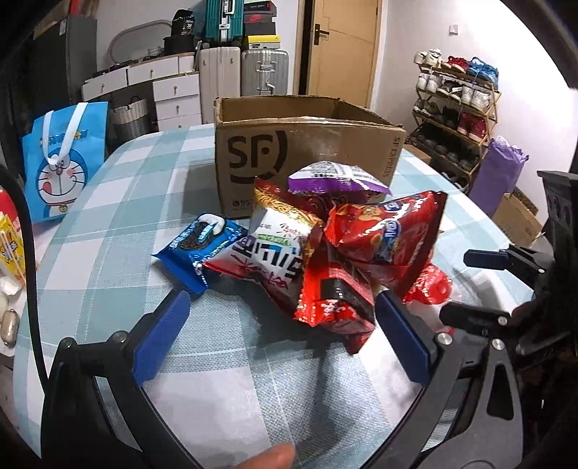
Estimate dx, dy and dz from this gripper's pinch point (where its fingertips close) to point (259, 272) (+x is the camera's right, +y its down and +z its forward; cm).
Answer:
(-1.6, -0.1, 3.1)

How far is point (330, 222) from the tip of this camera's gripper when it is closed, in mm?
52

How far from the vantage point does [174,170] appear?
1.186ft

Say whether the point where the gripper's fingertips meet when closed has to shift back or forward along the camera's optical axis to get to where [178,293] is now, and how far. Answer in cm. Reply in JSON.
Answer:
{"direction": "back", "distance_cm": 3.1}

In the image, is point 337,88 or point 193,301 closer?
point 193,301

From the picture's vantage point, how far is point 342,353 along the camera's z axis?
149 millimetres

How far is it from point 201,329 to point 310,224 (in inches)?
4.85

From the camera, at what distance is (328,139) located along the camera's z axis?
21.7cm

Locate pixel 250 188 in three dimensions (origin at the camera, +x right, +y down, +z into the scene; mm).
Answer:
(-34, -41, 239)

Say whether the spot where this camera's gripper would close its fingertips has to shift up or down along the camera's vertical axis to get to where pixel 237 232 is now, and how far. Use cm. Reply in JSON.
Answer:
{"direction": "up", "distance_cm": 2.9}

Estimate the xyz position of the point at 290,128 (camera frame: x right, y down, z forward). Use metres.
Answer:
(0.008, -0.094, 0.201)

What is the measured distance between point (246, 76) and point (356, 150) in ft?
5.922

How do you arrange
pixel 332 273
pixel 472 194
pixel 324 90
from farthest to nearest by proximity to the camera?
pixel 324 90, pixel 472 194, pixel 332 273

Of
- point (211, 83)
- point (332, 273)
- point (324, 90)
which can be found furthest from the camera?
point (324, 90)

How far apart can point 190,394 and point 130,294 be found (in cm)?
11.3

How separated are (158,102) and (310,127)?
6.271ft

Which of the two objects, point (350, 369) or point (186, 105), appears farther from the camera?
point (186, 105)

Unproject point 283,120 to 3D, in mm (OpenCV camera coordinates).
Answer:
(2, -101, 196)

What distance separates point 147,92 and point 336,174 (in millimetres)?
2214

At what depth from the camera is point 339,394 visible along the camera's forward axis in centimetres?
12.3

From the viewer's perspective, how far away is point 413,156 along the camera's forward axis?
1.589 ft

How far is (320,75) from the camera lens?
2.181m

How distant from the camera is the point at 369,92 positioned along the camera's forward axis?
2495 millimetres

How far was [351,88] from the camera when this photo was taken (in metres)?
2.396

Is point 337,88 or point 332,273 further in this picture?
point 337,88

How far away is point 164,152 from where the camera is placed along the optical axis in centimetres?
42.7

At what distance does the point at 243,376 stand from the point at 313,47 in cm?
283.3
